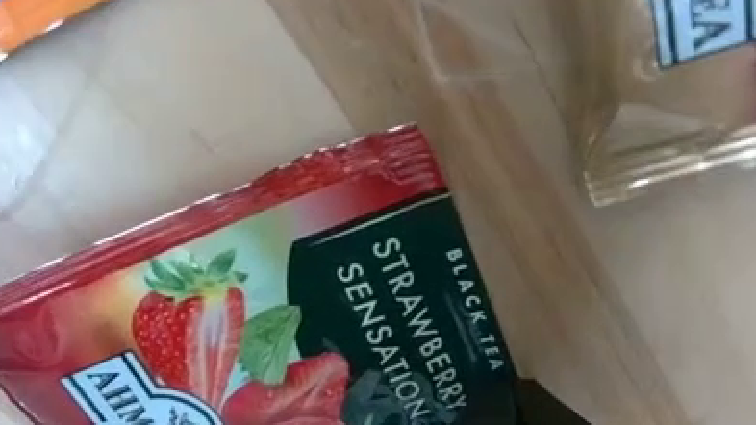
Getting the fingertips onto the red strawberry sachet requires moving 4 centimetres to the left, 1 centimetre up and 1 centimetre back.
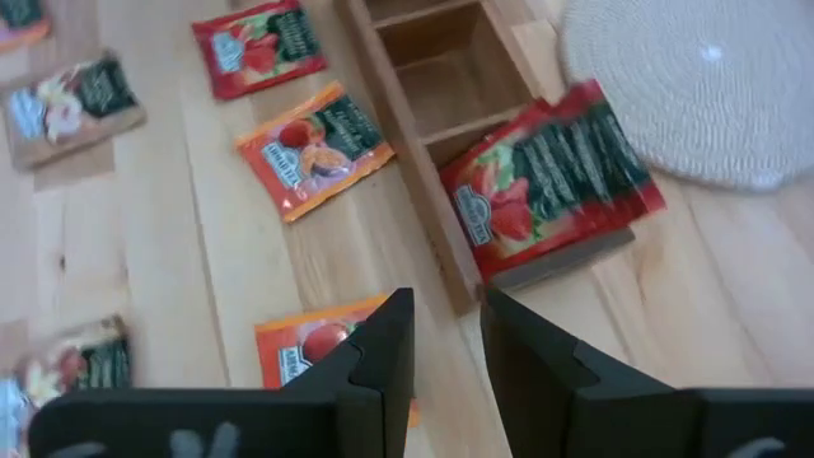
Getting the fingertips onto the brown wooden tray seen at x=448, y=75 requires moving 2 centimetres to the right, 6 centimetres up and 19 centimetres forward.
